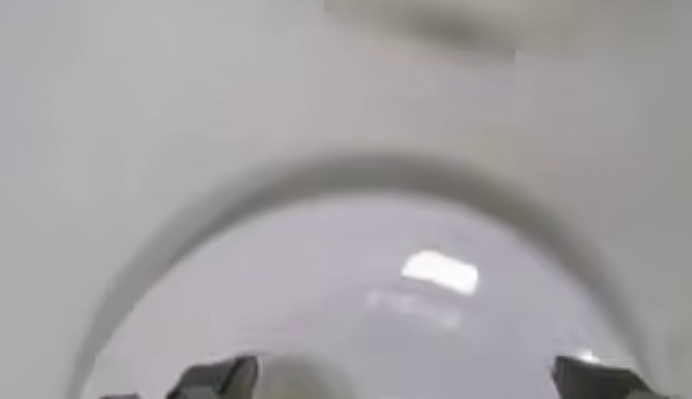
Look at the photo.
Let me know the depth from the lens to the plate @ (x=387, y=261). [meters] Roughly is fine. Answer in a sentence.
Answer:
The plate @ (x=387, y=261) appears at a camera distance of 0.42 meters.
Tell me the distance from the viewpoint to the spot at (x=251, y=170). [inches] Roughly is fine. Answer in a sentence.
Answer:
From the lens, the spot at (x=251, y=170) is about 17 inches away.
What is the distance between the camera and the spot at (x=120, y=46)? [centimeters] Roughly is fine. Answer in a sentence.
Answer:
Looking through the camera, the spot at (x=120, y=46) is about 42 centimeters away.
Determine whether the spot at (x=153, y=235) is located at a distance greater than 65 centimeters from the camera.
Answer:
No.
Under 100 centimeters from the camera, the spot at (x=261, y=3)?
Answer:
Yes.
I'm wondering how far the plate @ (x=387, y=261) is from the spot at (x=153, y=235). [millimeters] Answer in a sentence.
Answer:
The estimated distance from the plate @ (x=387, y=261) to the spot at (x=153, y=235) is 125 millimeters.
